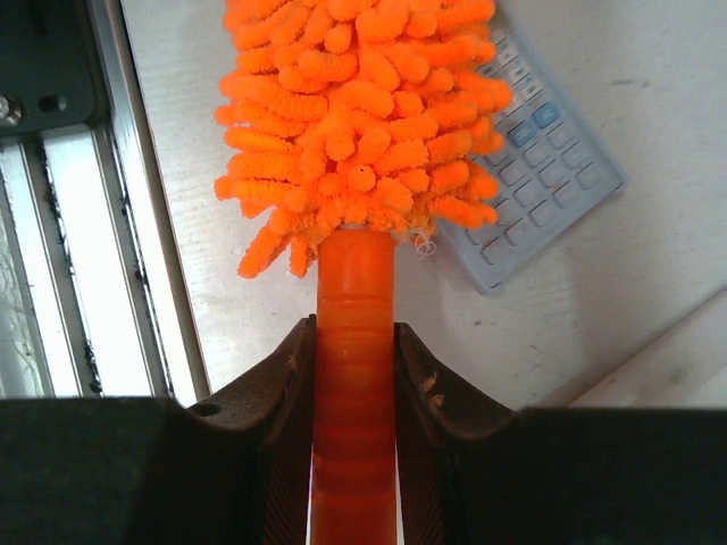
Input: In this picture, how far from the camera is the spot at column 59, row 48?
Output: Roughly 0.180 metres.
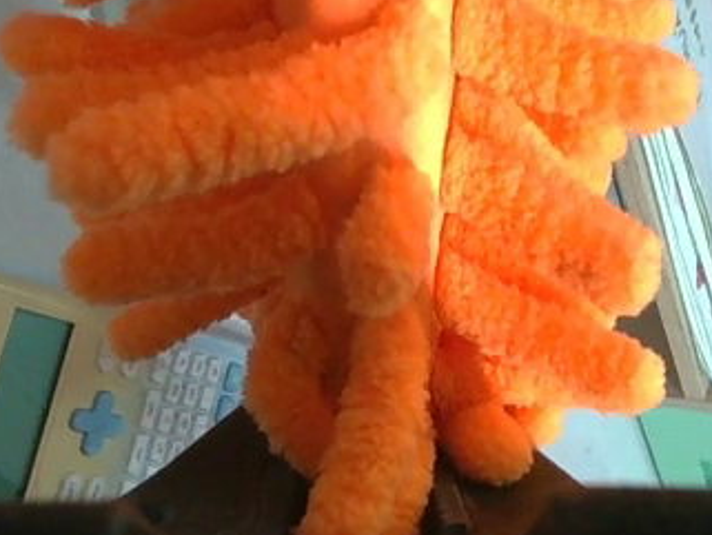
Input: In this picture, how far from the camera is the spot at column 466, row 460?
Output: Roughly 0.091 metres.
